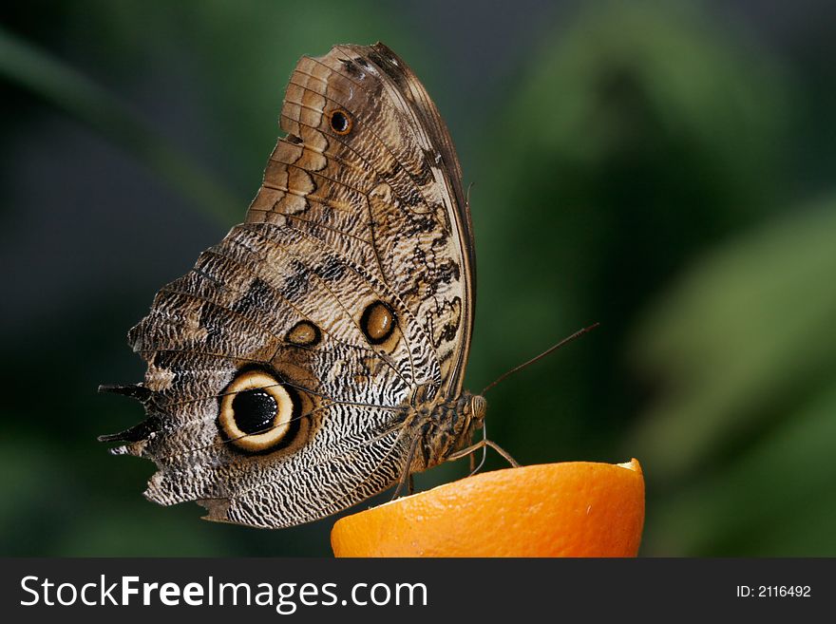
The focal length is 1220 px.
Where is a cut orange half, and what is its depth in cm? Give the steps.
Position in the image: (507, 514)
Endpoints: (331, 534), (641, 502)
Size in pixels = √((641 - 331)² + (534 - 502)²) = 312 px
Physical size ≈ 6.7 cm
Depth = focal length × physical size / size in pixels = 1220 × 6.7 / 312 = 26.2 cm
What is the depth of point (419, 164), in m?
0.356
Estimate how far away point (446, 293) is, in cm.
35.2
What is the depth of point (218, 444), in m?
0.353
